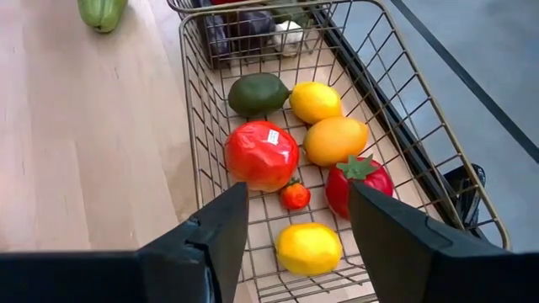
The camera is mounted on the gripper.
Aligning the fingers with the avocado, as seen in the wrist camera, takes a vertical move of 3 mm up.
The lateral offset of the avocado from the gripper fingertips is 25 mm to the left.
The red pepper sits 173 mm from the gripper's fingertips.
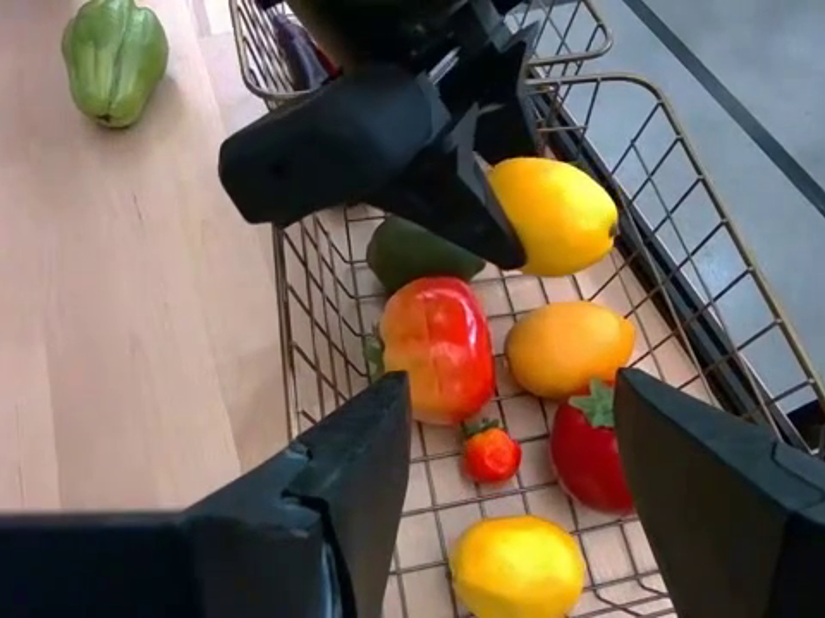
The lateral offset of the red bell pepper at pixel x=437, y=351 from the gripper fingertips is 19 mm to the left.
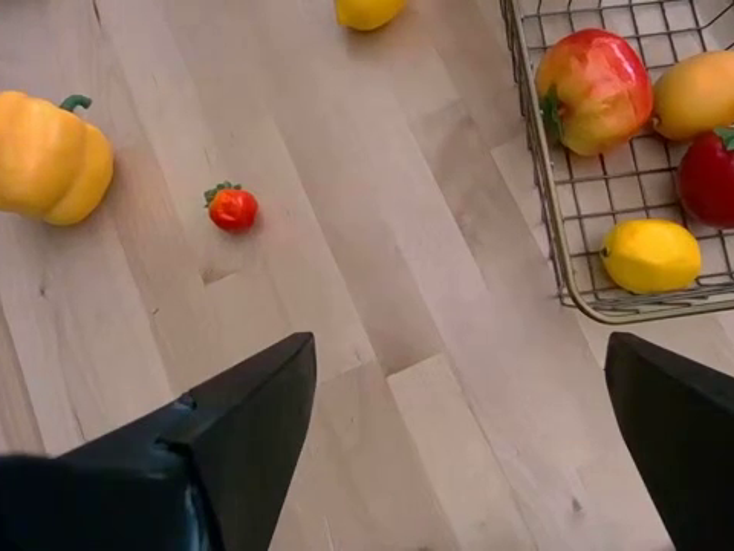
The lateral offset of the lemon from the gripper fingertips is 140 mm to the right.
